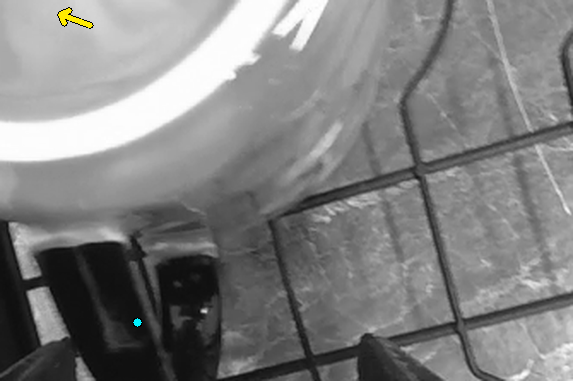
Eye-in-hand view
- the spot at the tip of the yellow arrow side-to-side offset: left: 0.7 inches
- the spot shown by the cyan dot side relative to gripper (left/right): left
